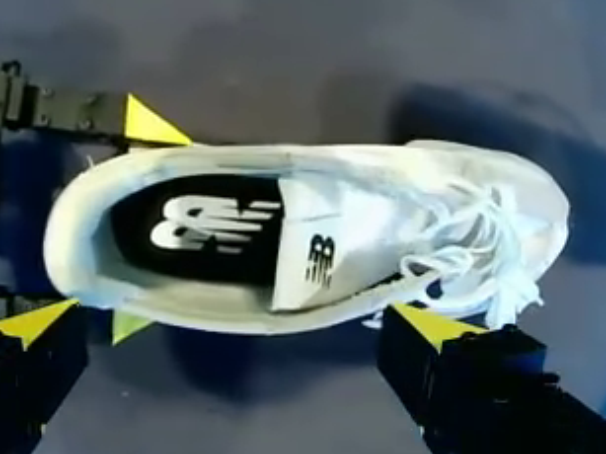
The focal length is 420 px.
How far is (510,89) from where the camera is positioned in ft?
0.906

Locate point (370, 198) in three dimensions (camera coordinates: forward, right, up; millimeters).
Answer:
(161, 26, 11)

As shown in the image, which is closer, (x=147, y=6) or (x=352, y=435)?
(x=147, y=6)

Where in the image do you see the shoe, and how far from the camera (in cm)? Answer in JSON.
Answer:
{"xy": [324, 245], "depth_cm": 15.4}

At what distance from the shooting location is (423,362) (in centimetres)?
9.1

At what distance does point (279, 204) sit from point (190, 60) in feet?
0.339

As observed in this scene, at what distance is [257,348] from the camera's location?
24.8 cm

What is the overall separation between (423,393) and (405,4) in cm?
25.3

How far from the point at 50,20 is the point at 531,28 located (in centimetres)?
36.3

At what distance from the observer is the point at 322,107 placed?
24.4 cm

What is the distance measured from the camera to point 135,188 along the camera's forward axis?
13.7cm

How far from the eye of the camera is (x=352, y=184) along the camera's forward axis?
0.516 ft

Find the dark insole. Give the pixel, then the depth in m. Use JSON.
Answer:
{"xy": [216, 227], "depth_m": 0.199}

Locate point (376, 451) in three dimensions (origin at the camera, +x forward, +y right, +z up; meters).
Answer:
(0.276, 0.060, -0.168)

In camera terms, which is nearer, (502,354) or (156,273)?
(502,354)

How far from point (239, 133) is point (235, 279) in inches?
3.35

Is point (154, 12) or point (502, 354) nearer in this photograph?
point (502, 354)

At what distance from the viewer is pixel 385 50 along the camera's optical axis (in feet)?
0.823

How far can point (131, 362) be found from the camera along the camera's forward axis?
23.1cm
